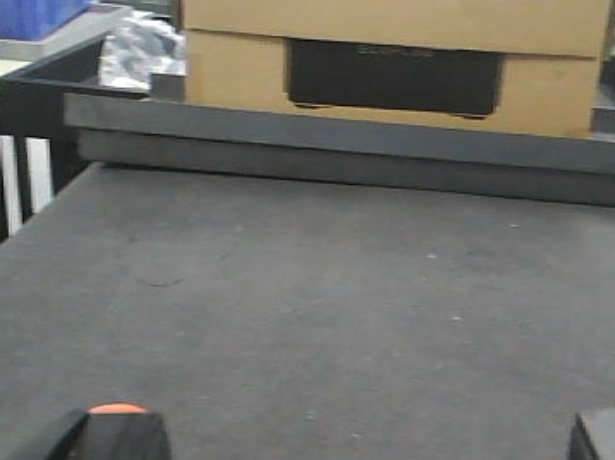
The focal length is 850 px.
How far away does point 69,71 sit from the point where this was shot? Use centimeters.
Approximately 153.9 cm
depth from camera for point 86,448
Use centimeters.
Approximately 10.3 cm
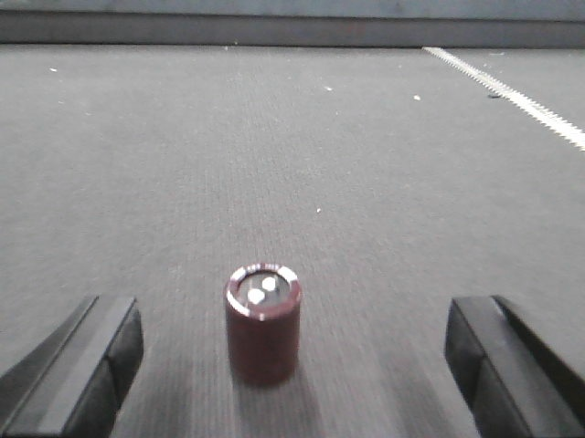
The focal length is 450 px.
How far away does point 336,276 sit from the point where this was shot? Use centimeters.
Approximately 23.7 cm
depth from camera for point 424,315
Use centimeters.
Approximately 21.8 cm
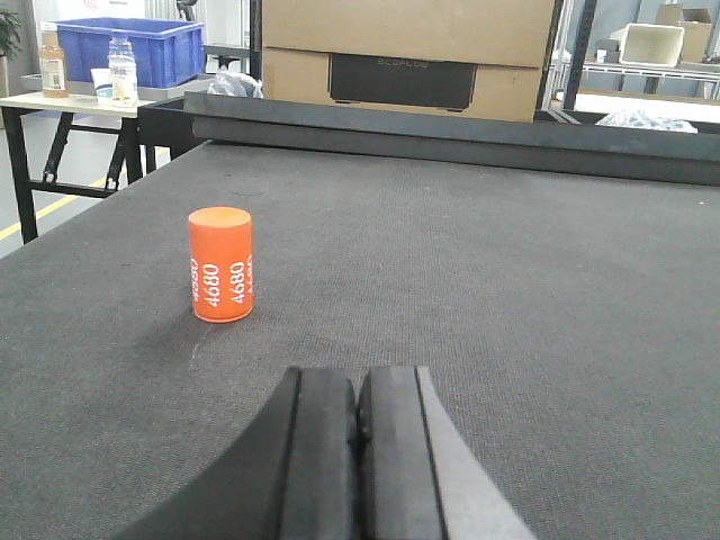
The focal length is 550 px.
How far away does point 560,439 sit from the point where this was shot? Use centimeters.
Approximately 32.7 cm
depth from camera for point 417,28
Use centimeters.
Approximately 88.5 cm
